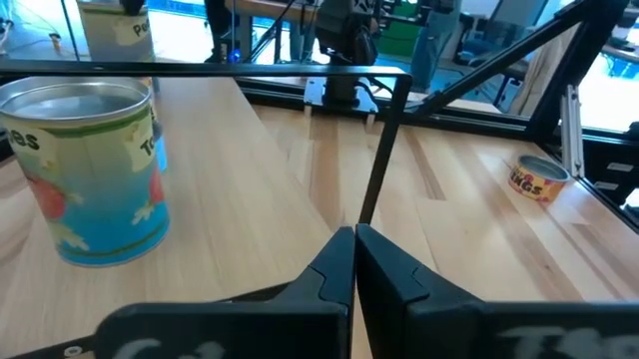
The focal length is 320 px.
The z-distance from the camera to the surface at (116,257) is 197 millimeters.
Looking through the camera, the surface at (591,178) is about 595 millimeters away.
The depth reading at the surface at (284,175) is 306 millimeters.
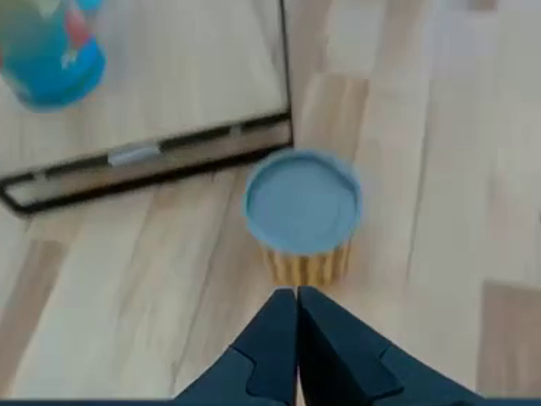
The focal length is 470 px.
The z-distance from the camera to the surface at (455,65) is 363 millimeters.
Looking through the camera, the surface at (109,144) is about 299 millimeters away.
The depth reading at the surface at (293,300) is 97 millimeters.
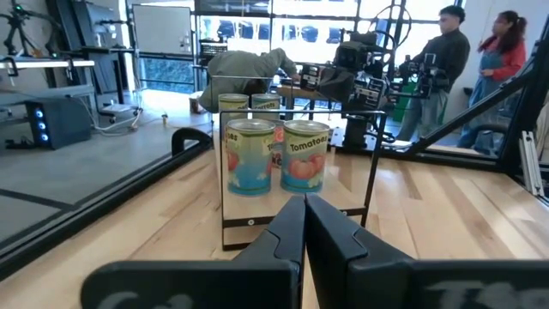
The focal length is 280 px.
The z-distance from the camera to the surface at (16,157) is 2491 millimeters.
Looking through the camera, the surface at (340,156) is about 707 millimeters away.
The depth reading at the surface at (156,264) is 36 millimeters.
